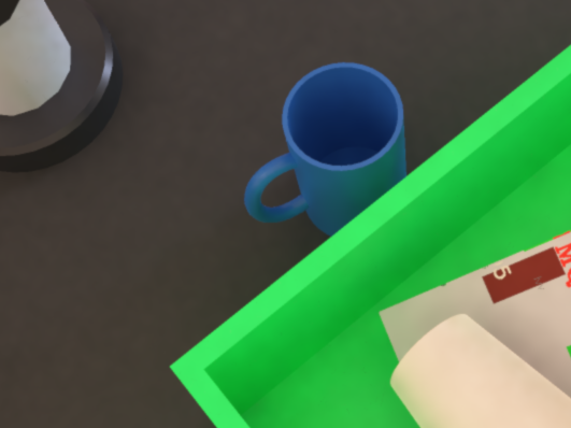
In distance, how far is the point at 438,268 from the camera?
0.69 metres

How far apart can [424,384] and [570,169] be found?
0.725 ft

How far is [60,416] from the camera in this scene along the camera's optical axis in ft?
2.23

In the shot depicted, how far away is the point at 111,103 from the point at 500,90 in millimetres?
269

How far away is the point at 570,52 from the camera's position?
0.60 metres

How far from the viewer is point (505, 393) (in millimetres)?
532

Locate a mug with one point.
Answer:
[336,133]

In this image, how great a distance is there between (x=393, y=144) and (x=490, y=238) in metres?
0.12

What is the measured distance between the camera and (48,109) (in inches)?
28.67

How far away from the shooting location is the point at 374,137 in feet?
2.30

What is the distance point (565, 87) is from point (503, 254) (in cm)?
12.4

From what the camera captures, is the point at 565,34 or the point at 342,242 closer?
the point at 342,242

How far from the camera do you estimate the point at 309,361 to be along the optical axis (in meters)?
0.67

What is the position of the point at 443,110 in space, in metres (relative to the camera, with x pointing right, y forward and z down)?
(0.108, 0.730, -0.071)

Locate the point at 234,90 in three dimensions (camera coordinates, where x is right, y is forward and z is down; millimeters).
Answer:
(-36, 756, -87)

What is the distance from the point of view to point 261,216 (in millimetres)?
663
